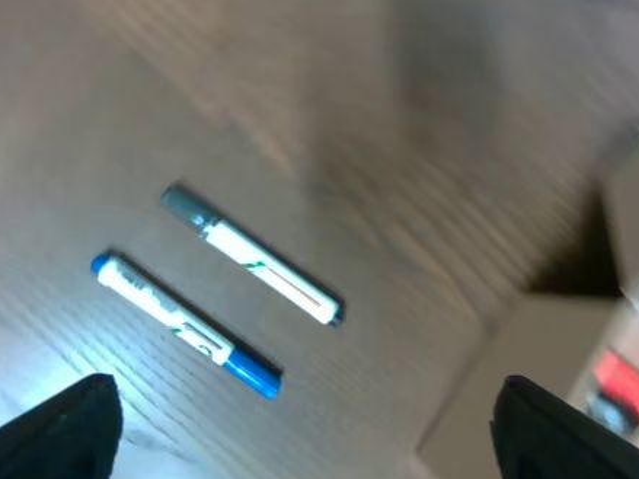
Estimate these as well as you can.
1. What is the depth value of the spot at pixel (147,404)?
Roughly 29.5 centimetres.
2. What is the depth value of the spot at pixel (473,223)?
Roughly 33.4 centimetres.
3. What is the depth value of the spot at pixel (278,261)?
Roughly 30.1 centimetres.
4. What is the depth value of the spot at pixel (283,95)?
Roughly 31.5 centimetres.
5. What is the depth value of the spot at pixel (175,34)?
Roughly 30.5 centimetres.
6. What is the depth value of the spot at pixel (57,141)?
Roughly 29.1 centimetres.
